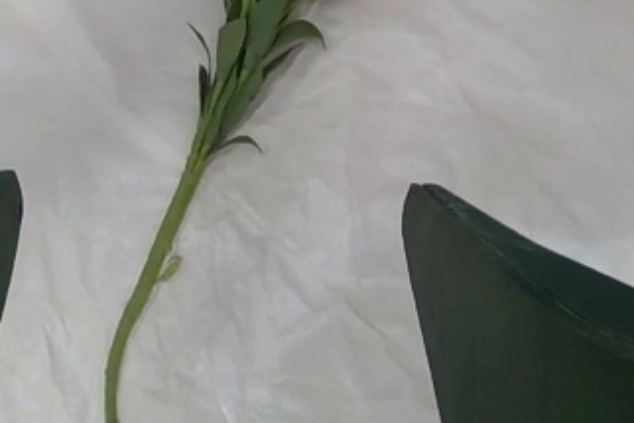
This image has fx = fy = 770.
Is it true that the stem @ x=193, y=170 is anywhere but the right half of the image?
yes
Which side of the frame should the arm head for if it wants to avoid the paper @ x=583, y=52: left or right?
left
